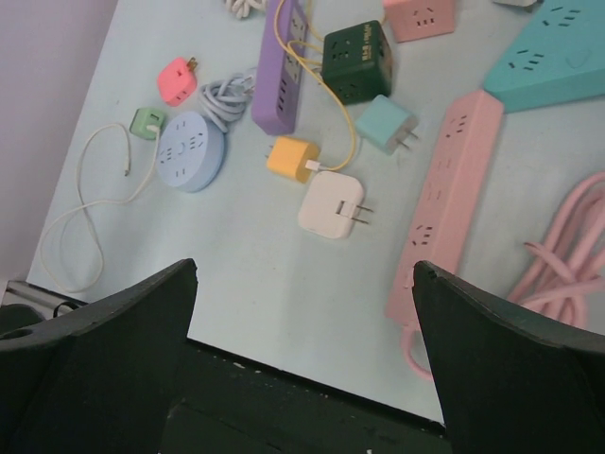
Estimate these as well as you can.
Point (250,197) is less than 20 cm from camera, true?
No.
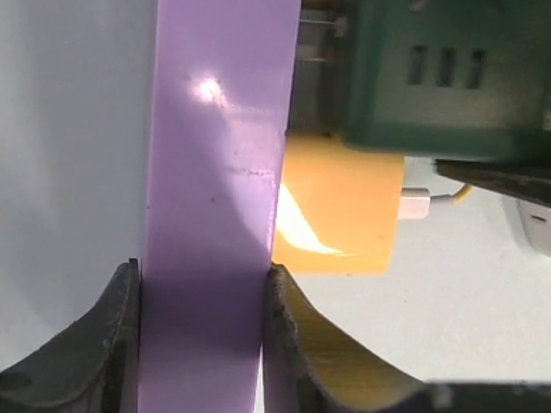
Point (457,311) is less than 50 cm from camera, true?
Yes.
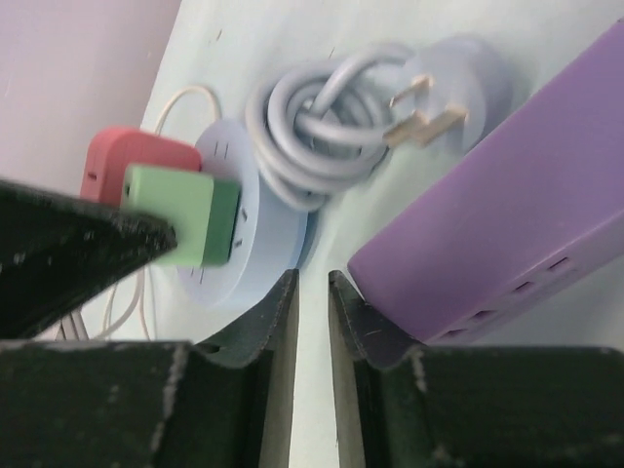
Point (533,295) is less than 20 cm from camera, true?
Yes.
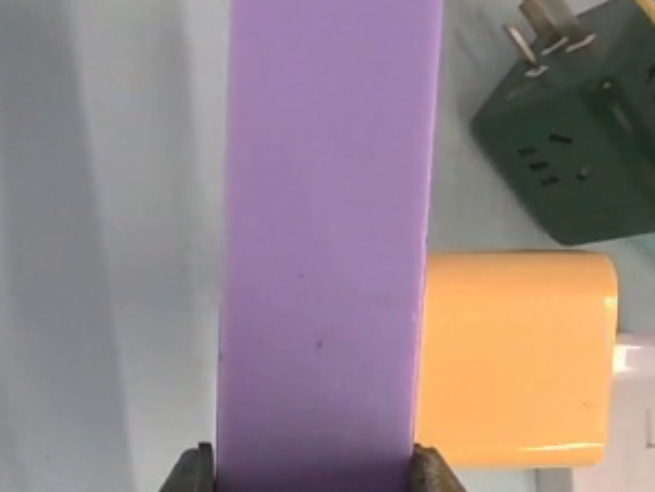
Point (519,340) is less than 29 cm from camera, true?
Yes.
